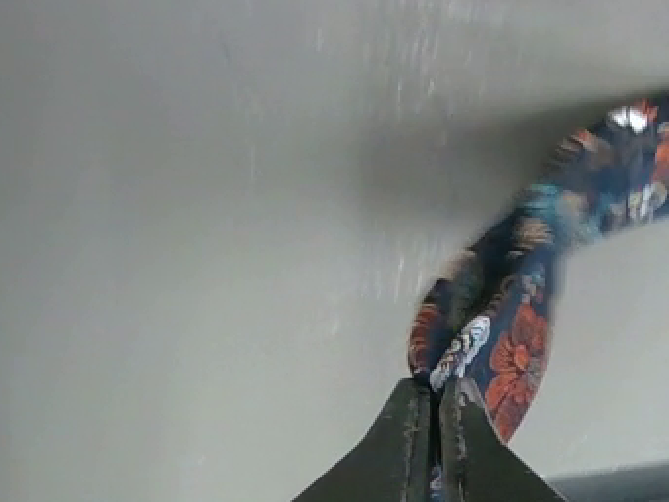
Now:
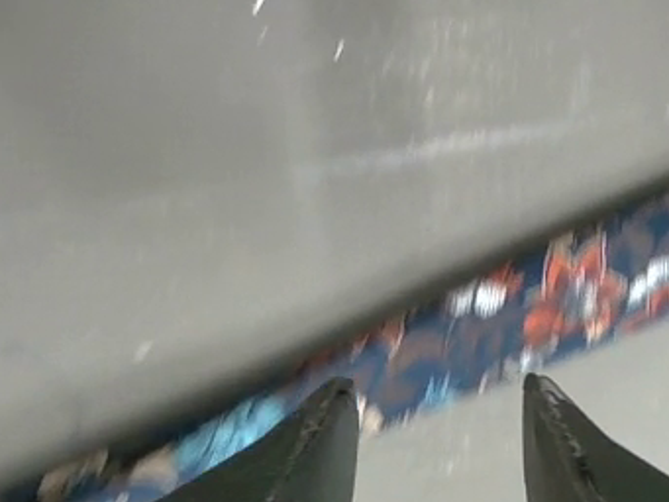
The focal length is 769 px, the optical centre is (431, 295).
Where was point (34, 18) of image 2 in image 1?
out of view
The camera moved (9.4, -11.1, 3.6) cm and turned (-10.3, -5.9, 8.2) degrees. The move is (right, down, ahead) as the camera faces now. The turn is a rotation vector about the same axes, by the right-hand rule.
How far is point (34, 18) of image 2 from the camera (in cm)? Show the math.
Match in image 1: out of view, so can't triangulate
Estimated depth ≈ 15.7 cm
